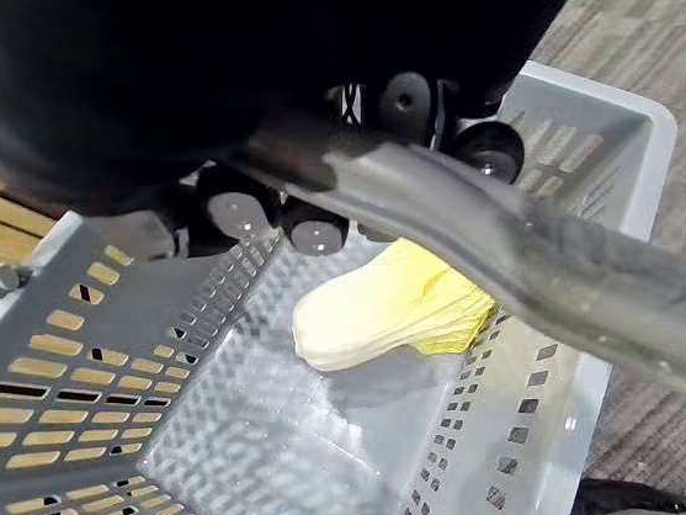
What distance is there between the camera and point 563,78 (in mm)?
225

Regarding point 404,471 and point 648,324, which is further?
point 404,471

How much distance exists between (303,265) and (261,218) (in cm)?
29.6

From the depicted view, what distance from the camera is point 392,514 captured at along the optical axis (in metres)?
0.309

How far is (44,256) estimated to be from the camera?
185 mm

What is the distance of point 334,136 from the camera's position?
73 mm

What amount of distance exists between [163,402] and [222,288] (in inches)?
4.65

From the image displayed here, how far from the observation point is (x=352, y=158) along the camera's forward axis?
0.073 metres

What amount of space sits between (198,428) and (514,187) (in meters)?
0.358

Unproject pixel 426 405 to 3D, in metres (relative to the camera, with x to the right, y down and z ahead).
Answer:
(0.074, 0.131, 0.334)

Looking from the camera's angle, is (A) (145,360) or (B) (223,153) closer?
(B) (223,153)

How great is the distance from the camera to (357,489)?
318 mm

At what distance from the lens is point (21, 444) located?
21.3cm

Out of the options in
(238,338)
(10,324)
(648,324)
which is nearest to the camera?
(648,324)

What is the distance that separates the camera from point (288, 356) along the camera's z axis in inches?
14.13

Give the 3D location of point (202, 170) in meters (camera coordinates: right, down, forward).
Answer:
(-0.033, -0.021, 0.086)

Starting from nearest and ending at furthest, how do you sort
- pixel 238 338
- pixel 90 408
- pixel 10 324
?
pixel 10 324 < pixel 90 408 < pixel 238 338

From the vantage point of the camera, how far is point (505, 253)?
73 mm

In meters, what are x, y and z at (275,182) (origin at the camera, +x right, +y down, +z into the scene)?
(-0.015, -0.016, 0.079)

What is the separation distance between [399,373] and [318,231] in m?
0.282

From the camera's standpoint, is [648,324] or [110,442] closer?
[648,324]

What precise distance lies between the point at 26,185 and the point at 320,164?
2.05 inches
